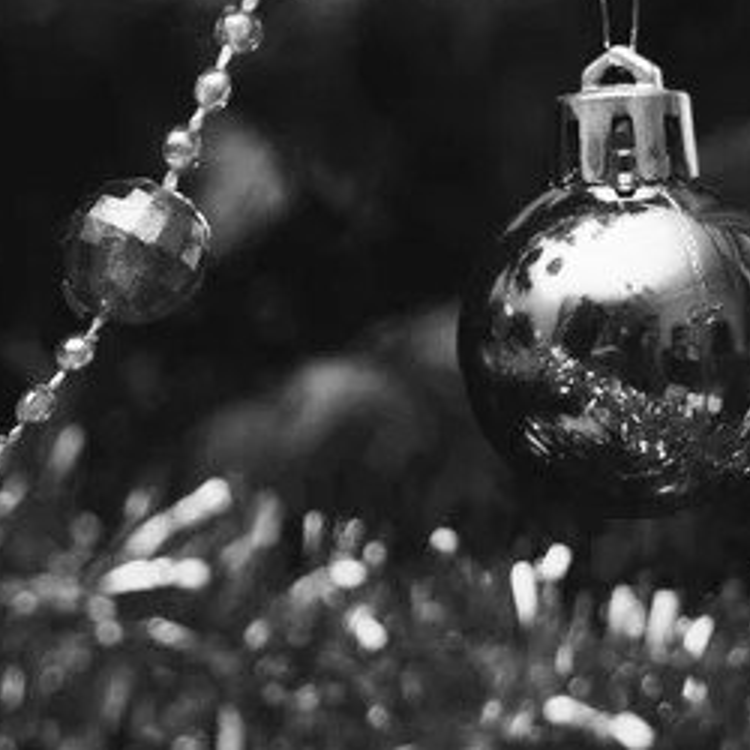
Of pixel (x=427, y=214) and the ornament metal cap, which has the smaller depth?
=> I'd say the ornament metal cap.
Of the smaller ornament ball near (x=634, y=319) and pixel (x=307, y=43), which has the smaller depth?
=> I'd say the smaller ornament ball near (x=634, y=319).
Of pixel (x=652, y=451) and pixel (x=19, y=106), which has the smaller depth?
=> I'd say pixel (x=652, y=451).
